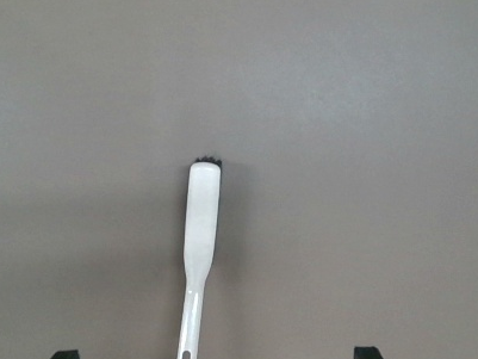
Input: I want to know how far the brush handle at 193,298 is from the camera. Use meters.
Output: Its depth is about 0.596 meters.
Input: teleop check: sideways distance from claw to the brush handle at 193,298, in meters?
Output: 0.056 meters left, roughly.
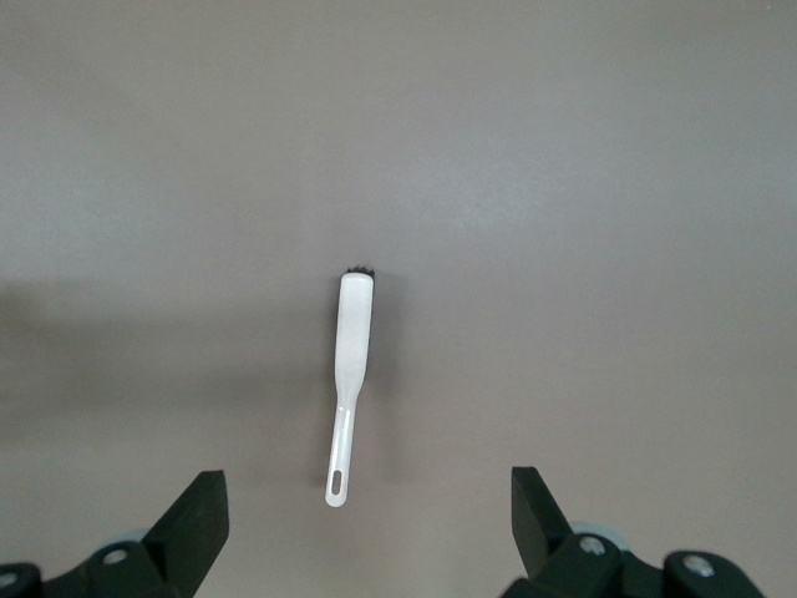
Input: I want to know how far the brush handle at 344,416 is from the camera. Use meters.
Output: Its depth is about 0.594 meters.
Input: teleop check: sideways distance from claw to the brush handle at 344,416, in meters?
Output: 0.056 meters left, roughly.
